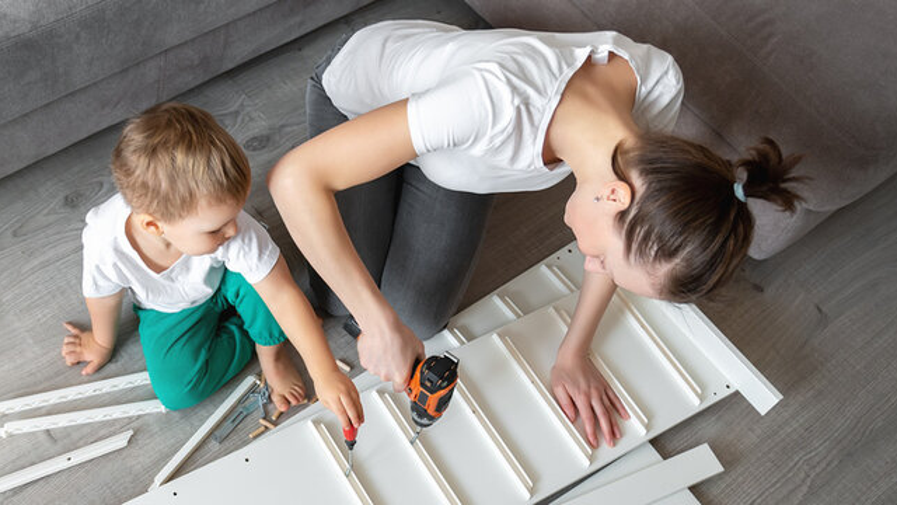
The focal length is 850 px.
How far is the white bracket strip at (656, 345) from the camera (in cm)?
143.4
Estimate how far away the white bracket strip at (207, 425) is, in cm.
142.2
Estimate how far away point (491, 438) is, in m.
1.284
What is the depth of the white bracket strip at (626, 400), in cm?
139.0
